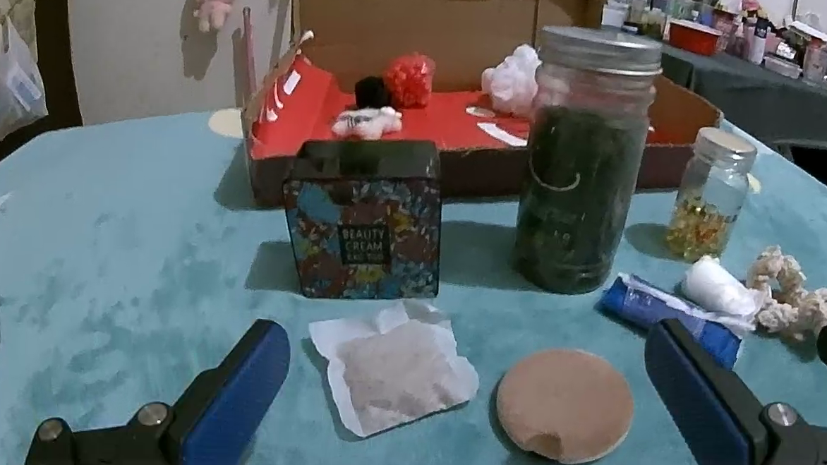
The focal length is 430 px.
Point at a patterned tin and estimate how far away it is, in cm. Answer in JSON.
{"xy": [365, 219], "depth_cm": 18.0}
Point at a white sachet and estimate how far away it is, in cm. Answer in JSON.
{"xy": [393, 366], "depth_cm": 15.8}
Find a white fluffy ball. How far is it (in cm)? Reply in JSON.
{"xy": [513, 78], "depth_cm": 43.1}
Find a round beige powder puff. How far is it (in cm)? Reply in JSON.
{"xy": [564, 405], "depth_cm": 14.7}
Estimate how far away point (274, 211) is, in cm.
26.1
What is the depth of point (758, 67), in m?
1.104
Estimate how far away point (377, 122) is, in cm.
37.1
